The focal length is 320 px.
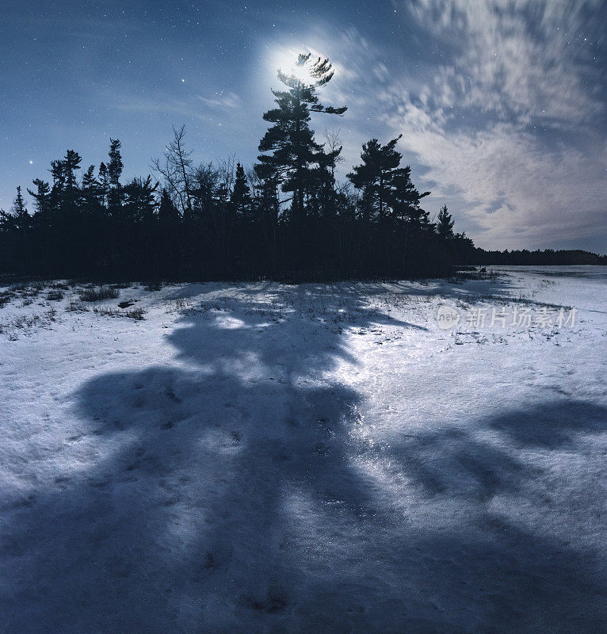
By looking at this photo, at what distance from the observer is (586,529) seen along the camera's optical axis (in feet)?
7.07

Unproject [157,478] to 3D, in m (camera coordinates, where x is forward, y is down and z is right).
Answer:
(2.77, 1.41, -1.28)

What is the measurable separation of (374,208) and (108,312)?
24616 mm

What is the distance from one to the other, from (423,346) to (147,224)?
77.0 ft

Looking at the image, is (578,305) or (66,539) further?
(578,305)

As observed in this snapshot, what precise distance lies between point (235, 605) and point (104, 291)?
639 inches

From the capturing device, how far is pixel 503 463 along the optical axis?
290 centimetres

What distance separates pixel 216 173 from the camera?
87.5 ft

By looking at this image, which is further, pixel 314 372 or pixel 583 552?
pixel 314 372

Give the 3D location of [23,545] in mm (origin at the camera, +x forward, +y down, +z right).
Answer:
(2064, 1490, -1825)

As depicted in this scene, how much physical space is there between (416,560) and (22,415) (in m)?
4.16

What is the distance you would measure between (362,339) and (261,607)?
5686mm

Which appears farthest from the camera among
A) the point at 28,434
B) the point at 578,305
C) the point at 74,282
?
the point at 74,282

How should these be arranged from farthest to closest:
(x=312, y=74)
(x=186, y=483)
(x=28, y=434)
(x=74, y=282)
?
(x=312, y=74), (x=74, y=282), (x=28, y=434), (x=186, y=483)

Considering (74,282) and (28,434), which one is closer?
(28,434)

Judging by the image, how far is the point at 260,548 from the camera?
2.12 m

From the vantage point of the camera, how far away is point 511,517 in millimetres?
2299

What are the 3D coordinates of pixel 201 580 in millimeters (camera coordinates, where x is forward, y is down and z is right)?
(1896, 1576, -609)

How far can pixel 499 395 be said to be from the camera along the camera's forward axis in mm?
4184

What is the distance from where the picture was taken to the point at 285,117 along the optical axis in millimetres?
26609

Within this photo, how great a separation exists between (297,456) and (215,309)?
791 centimetres

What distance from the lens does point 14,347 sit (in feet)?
18.8

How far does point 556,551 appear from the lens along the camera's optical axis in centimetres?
202
